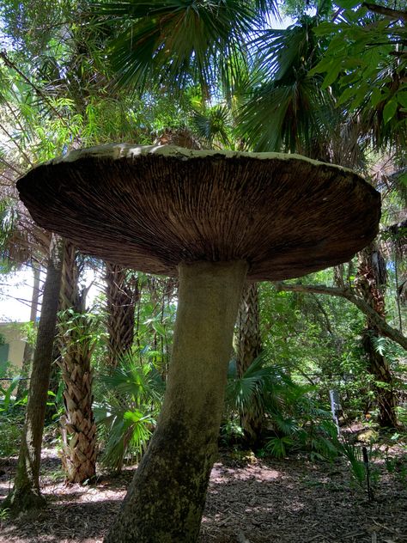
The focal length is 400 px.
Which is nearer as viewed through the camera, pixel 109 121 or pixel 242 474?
pixel 109 121

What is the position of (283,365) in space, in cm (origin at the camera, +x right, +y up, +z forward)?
(111, -130, 557)

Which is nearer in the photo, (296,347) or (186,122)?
(186,122)

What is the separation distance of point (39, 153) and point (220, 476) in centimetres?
429

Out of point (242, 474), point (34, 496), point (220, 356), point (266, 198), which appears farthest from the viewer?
point (242, 474)

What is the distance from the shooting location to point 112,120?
4.08 metres

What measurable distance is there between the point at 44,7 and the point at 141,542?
4.24 metres

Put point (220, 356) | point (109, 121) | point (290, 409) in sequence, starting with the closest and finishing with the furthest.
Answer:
1. point (220, 356)
2. point (109, 121)
3. point (290, 409)

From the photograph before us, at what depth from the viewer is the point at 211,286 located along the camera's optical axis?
2385 mm

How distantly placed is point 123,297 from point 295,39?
4.12 meters

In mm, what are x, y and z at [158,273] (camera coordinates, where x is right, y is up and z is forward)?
(-384, -18, 3438)

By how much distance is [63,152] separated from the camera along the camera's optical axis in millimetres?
4188

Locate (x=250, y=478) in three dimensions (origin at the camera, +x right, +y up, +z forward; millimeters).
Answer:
(576, -2552, 4965)

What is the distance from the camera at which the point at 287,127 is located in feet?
14.8

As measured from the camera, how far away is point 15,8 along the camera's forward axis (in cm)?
373

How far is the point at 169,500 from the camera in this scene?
2.01m

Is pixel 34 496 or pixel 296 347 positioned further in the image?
pixel 296 347

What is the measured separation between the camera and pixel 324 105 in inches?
168

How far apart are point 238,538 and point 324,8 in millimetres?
4735

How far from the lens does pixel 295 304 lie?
952cm

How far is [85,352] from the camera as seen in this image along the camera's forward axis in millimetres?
4180

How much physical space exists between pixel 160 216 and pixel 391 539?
103 inches

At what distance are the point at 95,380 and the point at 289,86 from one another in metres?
4.59
